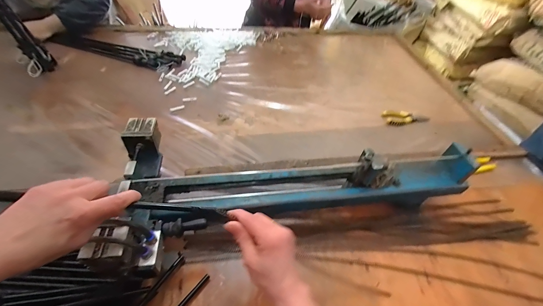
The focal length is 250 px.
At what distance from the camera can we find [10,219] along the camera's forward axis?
246 mm

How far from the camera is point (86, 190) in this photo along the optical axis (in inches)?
10.91

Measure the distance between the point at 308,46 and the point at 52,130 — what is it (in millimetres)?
920

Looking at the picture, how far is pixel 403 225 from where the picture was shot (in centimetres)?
56.1

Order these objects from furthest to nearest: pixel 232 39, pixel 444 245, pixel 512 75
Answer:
1. pixel 512 75
2. pixel 232 39
3. pixel 444 245

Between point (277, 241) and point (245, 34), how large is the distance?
983 mm

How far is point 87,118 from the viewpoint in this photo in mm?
694

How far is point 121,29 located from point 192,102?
0.535 m

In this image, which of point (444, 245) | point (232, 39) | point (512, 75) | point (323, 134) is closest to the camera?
point (444, 245)

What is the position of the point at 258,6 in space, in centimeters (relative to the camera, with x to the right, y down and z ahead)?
(-5.9, -65.5, 111.3)

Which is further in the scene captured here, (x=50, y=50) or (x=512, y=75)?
(x=512, y=75)

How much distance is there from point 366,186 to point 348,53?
0.744 metres

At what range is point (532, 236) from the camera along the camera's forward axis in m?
0.573

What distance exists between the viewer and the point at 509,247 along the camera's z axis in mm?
550

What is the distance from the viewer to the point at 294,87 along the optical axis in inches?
36.16

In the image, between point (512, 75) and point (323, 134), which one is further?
point (512, 75)

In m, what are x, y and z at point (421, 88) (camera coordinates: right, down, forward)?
(0.571, -0.247, 0.946)

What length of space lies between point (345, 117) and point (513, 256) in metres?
0.530

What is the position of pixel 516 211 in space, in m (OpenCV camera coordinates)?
(0.605, 0.144, 0.614)

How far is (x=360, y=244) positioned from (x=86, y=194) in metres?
0.492

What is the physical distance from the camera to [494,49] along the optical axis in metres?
1.397

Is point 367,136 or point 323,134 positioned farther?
point 367,136

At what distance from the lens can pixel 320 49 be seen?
3.435 ft
